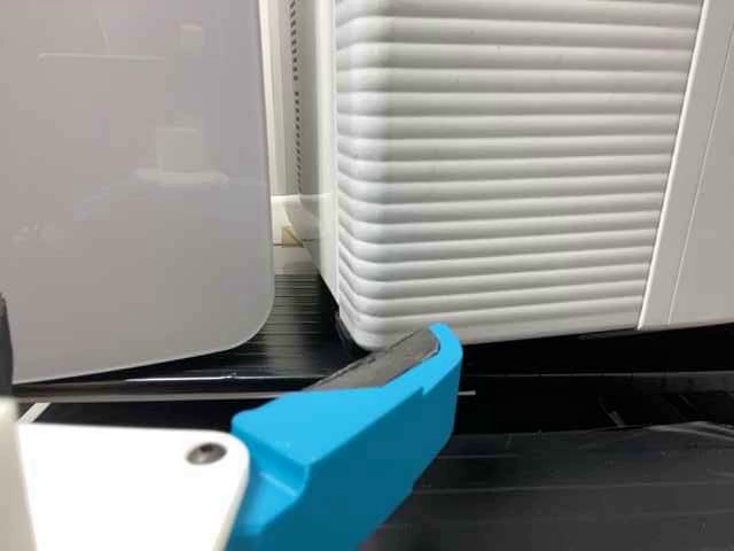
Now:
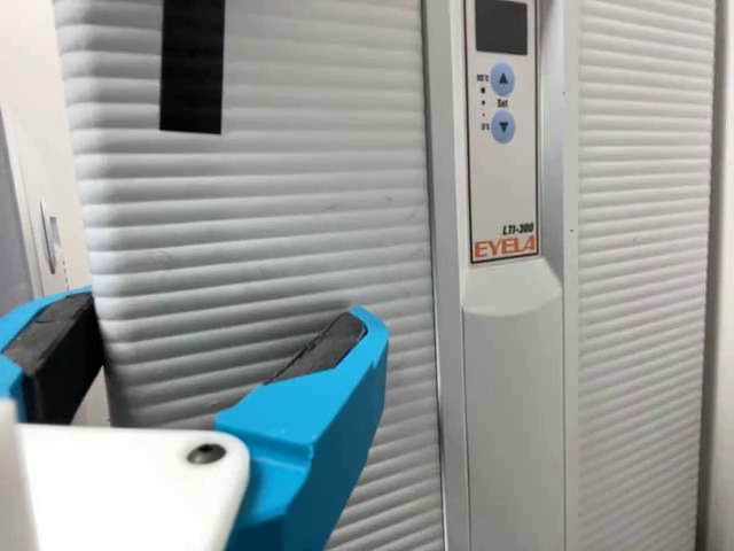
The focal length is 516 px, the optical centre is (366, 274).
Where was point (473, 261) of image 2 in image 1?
out of view
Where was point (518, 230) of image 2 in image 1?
out of view
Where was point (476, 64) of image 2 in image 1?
out of view
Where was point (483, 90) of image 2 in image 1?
out of view
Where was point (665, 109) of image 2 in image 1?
out of view
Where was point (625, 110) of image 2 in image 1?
out of view
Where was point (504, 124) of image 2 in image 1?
out of view
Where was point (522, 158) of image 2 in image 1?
out of view
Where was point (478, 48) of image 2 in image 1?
out of view
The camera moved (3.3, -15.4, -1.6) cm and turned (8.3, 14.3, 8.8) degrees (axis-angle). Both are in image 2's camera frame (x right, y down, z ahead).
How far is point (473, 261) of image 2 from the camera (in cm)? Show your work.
In image 1: out of view, so can't triangulate
Depth by eye ≈ 16.4 cm
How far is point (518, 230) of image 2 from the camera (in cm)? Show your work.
In image 1: out of view, so can't triangulate
Depth by eye ≈ 16.8 cm
